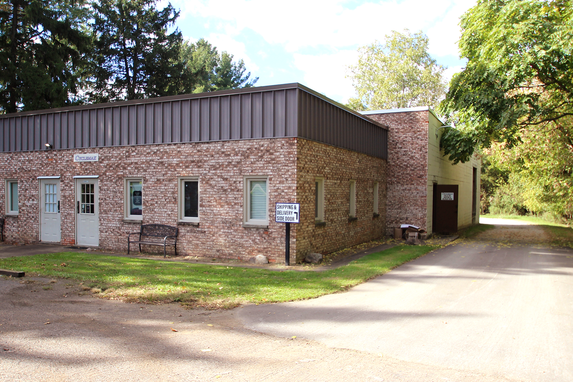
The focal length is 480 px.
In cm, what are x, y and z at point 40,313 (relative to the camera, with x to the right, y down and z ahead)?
(-374, 186, 705)

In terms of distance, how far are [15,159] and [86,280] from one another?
33.0ft

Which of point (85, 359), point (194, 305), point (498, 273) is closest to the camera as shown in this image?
point (85, 359)

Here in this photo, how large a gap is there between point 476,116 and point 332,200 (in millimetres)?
7266

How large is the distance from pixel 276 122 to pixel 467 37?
9626 millimetres

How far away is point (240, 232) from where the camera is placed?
13195 mm

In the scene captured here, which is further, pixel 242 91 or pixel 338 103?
pixel 338 103

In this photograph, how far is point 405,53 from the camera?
46.9 meters

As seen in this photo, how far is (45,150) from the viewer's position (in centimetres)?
1642

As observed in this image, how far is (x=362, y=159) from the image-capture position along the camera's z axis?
17700 millimetres

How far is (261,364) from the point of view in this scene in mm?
5278

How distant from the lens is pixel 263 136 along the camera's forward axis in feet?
42.3

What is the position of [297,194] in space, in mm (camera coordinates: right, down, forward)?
(260, 75, 12510)

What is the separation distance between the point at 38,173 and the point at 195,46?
40489 millimetres

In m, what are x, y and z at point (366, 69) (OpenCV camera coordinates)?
(7.82, -12.01, 48.31)

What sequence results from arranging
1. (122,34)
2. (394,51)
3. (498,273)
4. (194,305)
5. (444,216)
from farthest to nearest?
(394,51)
(122,34)
(444,216)
(498,273)
(194,305)

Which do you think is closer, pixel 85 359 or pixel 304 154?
pixel 85 359

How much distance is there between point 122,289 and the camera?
8.76m

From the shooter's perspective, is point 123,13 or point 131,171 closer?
point 131,171

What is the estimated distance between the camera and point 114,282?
929cm

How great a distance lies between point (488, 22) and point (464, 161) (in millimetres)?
6100

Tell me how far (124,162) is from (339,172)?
687cm

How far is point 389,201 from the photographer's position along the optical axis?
20729 millimetres
